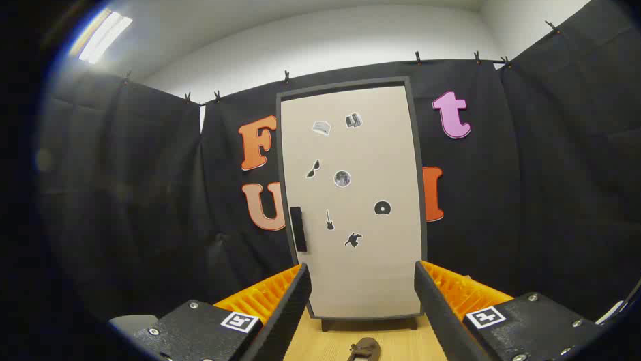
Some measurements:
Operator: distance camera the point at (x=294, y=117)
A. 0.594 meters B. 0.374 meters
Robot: A
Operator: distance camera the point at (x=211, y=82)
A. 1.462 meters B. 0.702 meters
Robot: A
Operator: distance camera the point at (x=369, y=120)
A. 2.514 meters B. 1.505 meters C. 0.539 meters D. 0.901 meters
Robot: C
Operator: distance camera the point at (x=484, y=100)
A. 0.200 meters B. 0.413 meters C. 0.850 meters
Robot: C
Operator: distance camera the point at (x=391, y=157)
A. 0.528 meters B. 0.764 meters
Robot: A
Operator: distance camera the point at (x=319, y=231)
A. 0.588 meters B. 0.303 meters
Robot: A
